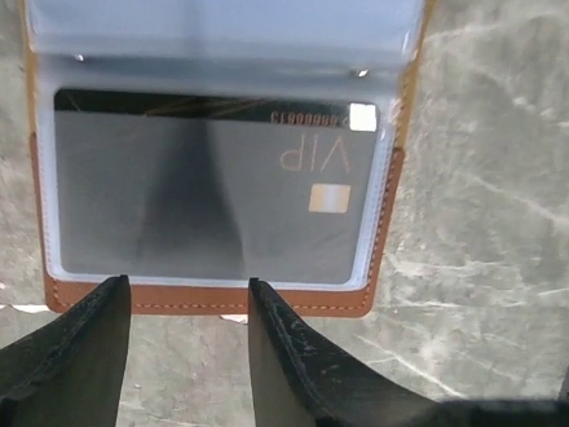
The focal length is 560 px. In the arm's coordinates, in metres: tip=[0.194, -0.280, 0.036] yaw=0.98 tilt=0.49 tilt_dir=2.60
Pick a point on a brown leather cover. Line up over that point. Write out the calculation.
Brown leather cover: pixel (157, 299)
Spot straight below the gripper: (191, 262)
Offset right in the picture: about -0.011 m
Offset up in the picture: about -0.014 m
Picture right, in the arm's axes = (cos(yaw), sin(yaw)) = (cos(0.98), sin(0.98)) = (0.557, 0.830)
Picture up, in the arm's axes = (-sin(yaw), cos(yaw)) = (-0.830, 0.557)
Move = offset right * picture right + offset up * picture up = -0.011 * (0.557, 0.830) + (-0.014) * (-0.830, 0.557) = (0.005, -0.017) m
New position = tip + move = (0.194, -0.280) + (0.005, -0.017) = (0.199, -0.297) m
Distance to move = sqrt(0.005^2 + (-0.017)^2) = 0.018 m
Already lined up (within 0.02 m)? 0.018 < 0.02, so yes
